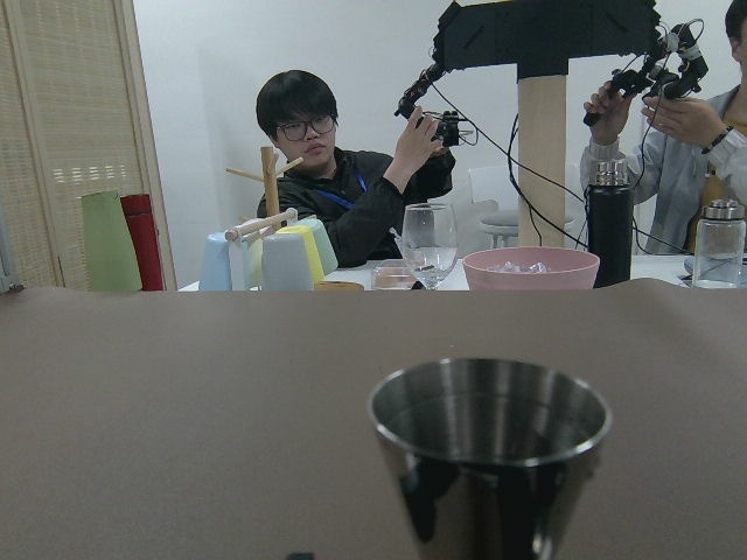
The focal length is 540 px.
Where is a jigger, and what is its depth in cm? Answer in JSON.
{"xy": [488, 442], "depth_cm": 13.0}
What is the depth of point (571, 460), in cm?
9.1
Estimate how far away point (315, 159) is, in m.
1.394
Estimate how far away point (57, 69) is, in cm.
152.8
